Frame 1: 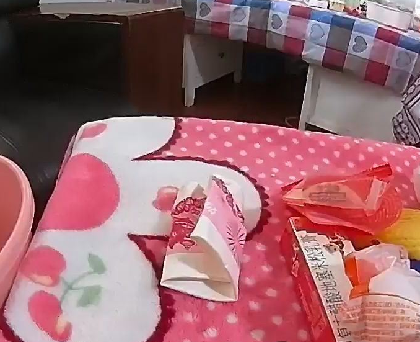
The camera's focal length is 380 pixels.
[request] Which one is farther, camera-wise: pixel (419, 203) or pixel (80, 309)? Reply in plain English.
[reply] I think pixel (419, 203).
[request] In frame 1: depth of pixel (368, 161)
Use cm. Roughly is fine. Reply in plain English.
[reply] Estimated at 38 cm.
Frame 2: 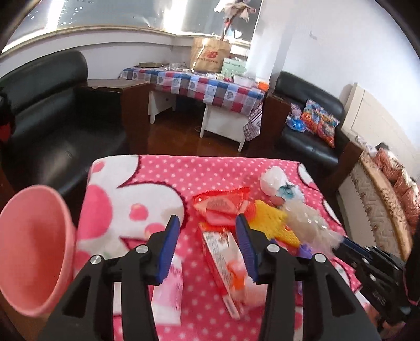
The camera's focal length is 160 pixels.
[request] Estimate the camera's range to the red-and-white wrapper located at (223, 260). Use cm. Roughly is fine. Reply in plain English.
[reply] About 18 cm from the camera.
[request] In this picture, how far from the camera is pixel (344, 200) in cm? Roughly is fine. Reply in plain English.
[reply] About 101 cm from the camera.
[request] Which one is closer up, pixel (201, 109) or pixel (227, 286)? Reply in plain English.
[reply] Pixel (227, 286), by the look of it.
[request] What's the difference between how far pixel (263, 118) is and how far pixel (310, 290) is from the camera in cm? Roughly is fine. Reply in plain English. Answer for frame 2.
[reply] About 98 cm further away.
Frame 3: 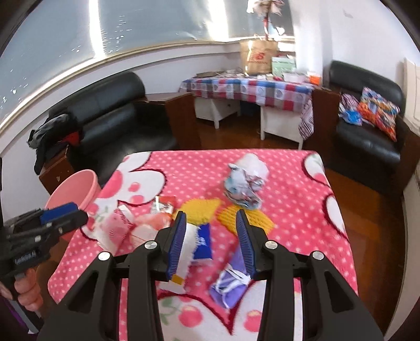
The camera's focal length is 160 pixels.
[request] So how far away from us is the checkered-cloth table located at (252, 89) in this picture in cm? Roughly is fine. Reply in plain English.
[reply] Around 110 cm.
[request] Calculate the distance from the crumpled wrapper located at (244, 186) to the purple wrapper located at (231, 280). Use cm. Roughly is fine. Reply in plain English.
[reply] ~13 cm
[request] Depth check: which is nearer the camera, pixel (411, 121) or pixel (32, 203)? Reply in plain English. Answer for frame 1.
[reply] Going with pixel (32, 203).
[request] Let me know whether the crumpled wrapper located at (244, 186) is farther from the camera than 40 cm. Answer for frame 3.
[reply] Nope.
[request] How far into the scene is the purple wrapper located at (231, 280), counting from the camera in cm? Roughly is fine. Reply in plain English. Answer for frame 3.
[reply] The depth is 16 cm.
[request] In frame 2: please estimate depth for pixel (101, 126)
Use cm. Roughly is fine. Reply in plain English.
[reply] Around 64 cm.
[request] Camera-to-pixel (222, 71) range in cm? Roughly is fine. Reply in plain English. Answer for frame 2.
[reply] Close to 124 cm.
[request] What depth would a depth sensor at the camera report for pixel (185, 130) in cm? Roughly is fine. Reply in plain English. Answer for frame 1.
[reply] Approximately 39 cm.
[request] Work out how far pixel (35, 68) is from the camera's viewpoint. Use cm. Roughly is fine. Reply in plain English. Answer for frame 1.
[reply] 97 cm from the camera.
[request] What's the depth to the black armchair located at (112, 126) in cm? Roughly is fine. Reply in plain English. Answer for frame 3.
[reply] The depth is 96 cm.
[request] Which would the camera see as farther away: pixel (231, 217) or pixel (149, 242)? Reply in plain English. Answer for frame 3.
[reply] Pixel (231, 217) is the farther one.
